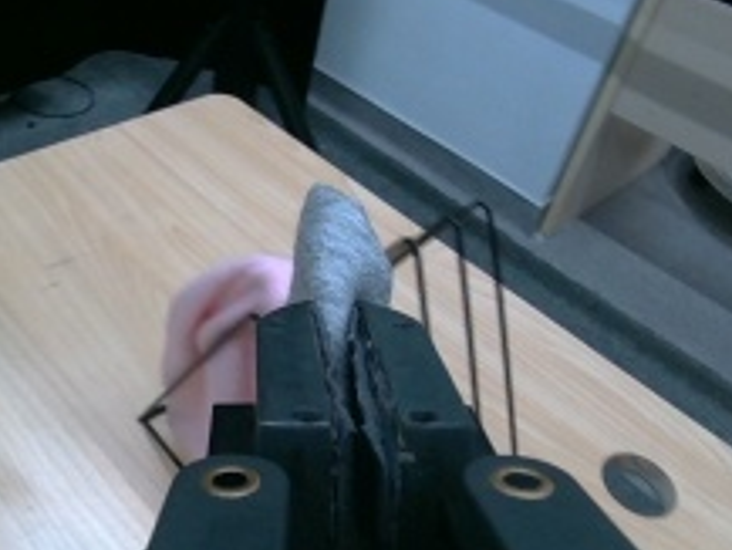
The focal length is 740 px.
camera-to-spot at column 571, row 1 minus camera-to-spot at column 143, row 241? Report lengths in meters.
0.869

Has the small dark round disc at column 642, row 480 got more than 0.9 meters of space between it and the camera?
no

how far away is the spot at column 285, row 372 from the camera in this shot
Report lengths in meters.
0.088

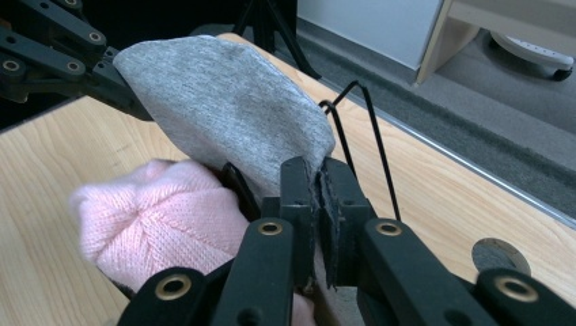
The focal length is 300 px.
Has the grey hat at column 224, row 102 got more than 0.21 meters of space between it and the camera?
no

how far away is the spot at column 523, row 170 from the camera in this shot
Report lengths in meters.
1.043

